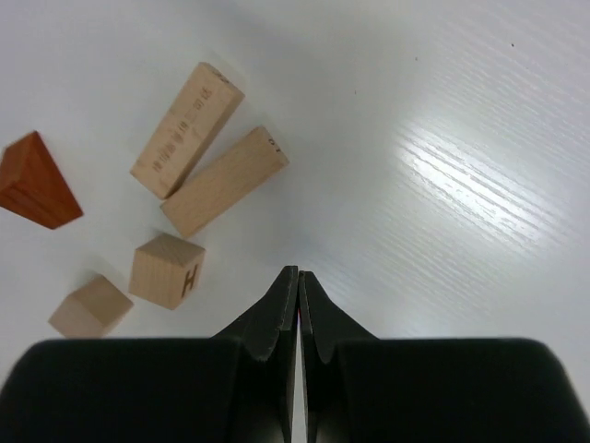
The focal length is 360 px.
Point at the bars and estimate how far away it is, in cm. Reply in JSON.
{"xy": [225, 180], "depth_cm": 19.6}
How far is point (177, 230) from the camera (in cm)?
20.9
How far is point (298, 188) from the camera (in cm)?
20.4
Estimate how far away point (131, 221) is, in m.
0.230
